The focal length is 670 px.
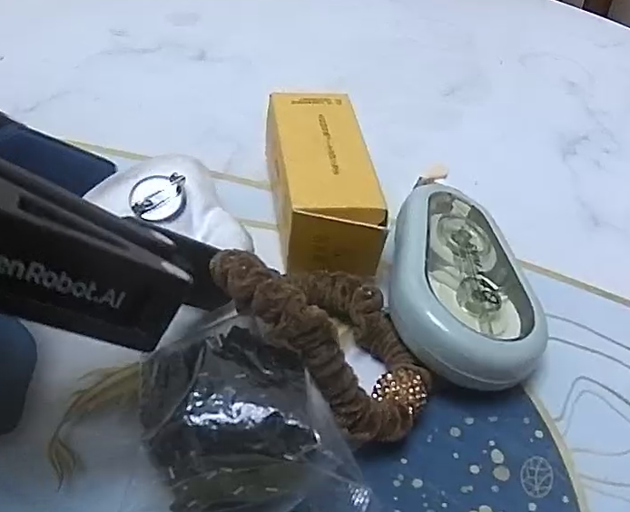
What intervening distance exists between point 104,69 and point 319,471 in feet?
0.846

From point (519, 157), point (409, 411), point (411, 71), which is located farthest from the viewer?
point (411, 71)

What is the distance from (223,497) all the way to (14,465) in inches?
2.65

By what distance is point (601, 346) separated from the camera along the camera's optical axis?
222 millimetres

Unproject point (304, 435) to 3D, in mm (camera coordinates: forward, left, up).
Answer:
(157, 2, -43)

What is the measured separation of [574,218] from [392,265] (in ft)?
0.348

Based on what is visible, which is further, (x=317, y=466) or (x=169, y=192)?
(x=169, y=192)

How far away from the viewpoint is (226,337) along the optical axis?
16.8cm

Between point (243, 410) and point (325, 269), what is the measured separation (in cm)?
7.7

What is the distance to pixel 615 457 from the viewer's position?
190mm

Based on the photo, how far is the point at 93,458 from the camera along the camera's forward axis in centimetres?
17.7

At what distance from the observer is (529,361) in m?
0.193

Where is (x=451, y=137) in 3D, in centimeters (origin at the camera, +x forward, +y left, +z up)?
(30.4, -6.2, 5.6)

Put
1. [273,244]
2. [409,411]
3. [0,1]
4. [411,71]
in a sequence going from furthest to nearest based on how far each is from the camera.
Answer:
[0,1], [411,71], [273,244], [409,411]

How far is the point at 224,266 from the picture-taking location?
0.174 m

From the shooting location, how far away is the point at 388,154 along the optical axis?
28.9 centimetres

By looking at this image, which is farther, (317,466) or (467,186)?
(467,186)

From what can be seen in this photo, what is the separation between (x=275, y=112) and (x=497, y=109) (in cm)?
13.3

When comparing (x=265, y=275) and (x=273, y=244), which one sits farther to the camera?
(x=273, y=244)

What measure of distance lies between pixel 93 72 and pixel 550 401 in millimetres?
269

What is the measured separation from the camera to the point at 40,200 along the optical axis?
0.133 meters

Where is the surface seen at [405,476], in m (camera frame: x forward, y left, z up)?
(0.181, -0.026, -0.061)

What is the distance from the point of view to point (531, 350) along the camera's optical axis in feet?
0.637
